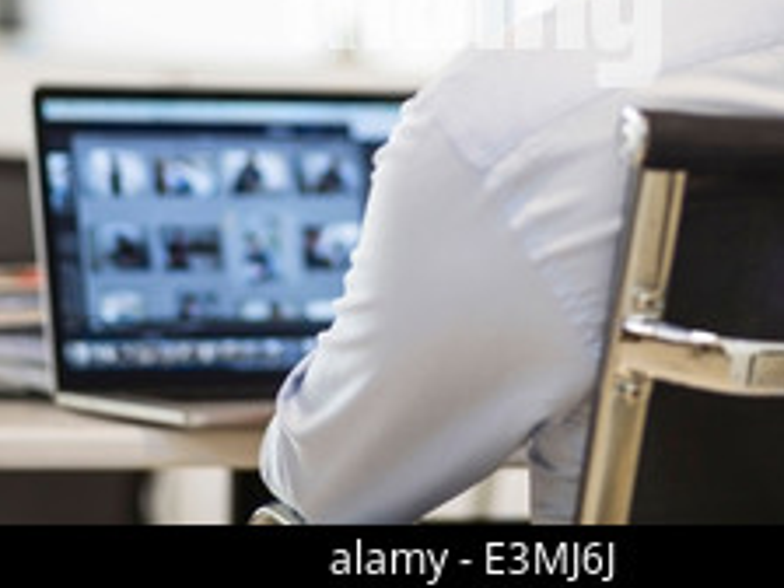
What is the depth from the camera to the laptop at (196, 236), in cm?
170.2
